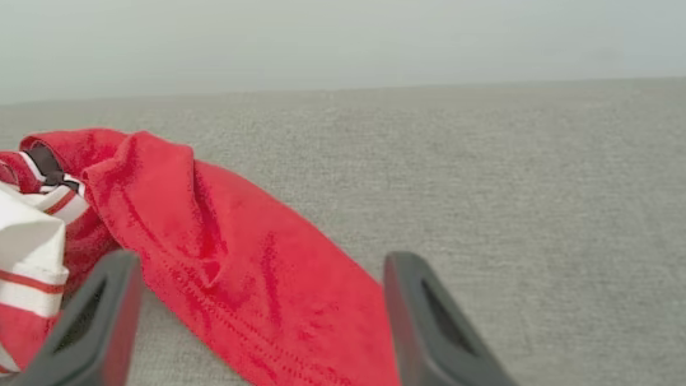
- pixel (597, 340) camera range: 25 centimeters
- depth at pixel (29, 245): 22 centimeters
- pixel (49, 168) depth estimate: 29 centimeters
